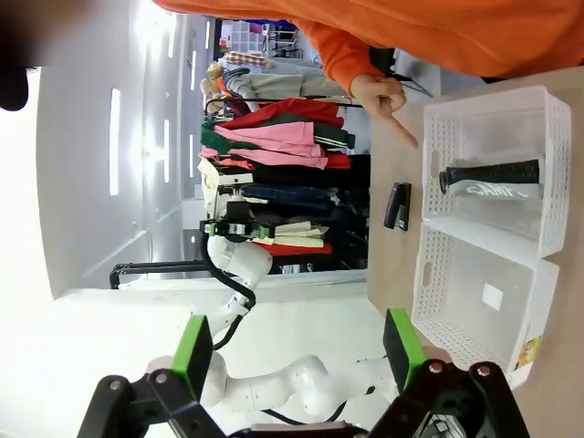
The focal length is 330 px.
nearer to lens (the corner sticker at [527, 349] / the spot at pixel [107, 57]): The corner sticker at [527, 349].
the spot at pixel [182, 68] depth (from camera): 524 cm.
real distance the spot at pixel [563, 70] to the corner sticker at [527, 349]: 38 cm.
